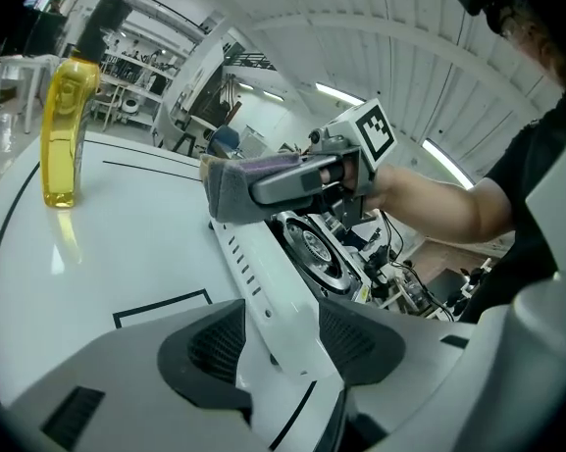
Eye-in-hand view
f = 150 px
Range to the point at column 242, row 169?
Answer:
About 14.4 cm.
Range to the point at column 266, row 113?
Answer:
About 485.0 cm.
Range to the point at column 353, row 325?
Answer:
About 6.4 cm.
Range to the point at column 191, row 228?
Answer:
About 20.9 cm.
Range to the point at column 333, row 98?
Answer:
About 272.9 cm.
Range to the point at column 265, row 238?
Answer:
About 18.3 cm.
